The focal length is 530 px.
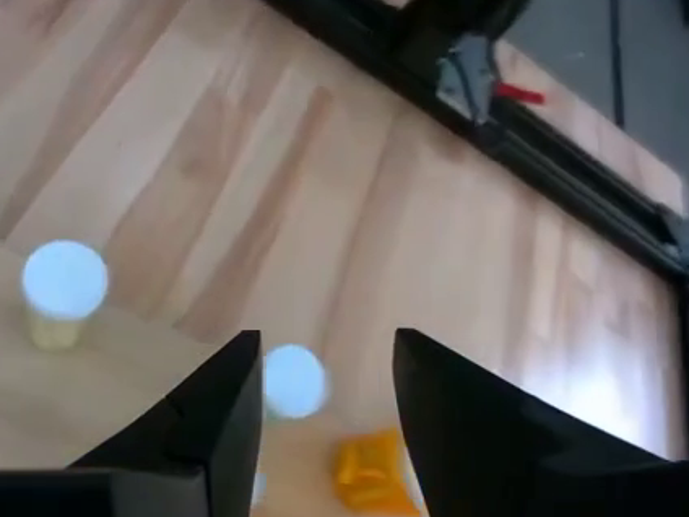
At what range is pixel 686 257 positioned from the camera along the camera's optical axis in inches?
22.16

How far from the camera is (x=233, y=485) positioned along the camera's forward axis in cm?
7.2

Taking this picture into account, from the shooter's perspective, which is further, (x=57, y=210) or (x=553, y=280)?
(x=553, y=280)

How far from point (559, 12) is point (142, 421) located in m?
3.014

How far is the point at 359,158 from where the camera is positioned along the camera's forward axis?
411mm

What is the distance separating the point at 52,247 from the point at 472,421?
146 mm

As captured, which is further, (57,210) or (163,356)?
(57,210)

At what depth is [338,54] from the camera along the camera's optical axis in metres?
0.448

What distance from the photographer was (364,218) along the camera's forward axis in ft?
1.279

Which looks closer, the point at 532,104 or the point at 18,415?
the point at 18,415

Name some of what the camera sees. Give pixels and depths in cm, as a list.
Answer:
- orange bottle (369, 470): 23.9 cm
- white-capped bottle (293, 379): 19.2 cm

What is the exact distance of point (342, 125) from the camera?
1.363ft

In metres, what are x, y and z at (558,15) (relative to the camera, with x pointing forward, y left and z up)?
(2.607, -0.993, 1.140)

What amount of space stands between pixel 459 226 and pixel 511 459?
38.5 centimetres

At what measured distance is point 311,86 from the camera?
16.31 inches

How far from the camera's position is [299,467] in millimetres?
244

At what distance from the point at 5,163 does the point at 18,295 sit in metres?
0.101

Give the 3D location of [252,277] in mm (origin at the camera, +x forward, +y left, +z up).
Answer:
(321, 57, -11)
